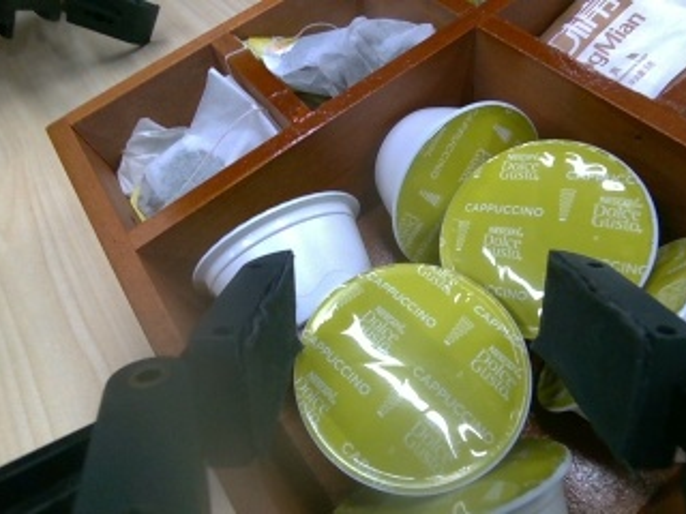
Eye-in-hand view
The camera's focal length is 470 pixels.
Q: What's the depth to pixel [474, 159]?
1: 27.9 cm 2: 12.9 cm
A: 2: 12.9 cm
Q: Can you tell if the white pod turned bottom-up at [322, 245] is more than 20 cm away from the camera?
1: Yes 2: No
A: 2: No
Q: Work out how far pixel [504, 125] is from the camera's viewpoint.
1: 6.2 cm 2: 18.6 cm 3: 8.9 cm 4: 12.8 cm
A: 4: 12.8 cm
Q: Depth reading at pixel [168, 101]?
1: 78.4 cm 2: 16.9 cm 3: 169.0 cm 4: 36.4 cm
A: 2: 16.9 cm
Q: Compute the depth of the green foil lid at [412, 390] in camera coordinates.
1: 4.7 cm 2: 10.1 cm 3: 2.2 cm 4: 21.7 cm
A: 2: 10.1 cm
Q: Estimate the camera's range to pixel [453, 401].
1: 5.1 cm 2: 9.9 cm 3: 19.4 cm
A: 2: 9.9 cm
